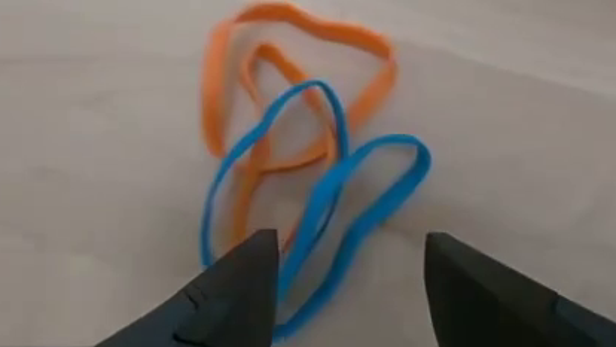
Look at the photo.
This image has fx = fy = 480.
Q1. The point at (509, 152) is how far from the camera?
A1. Roughly 15.5 cm.

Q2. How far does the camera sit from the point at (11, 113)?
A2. Roughly 15.6 cm.

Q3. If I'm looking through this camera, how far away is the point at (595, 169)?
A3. Roughly 15.5 cm.

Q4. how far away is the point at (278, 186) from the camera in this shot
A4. Roughly 15.6 cm.

